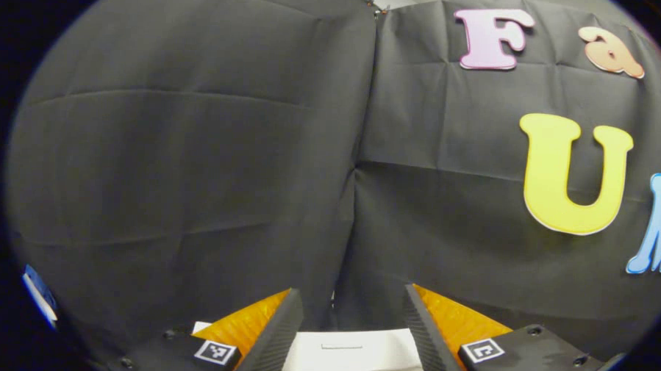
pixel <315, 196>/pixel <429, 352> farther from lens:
pixel <315, 196>
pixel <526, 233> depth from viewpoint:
440 mm
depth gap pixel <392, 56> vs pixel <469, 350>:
684 mm
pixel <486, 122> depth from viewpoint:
528 mm
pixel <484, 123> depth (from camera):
531 mm
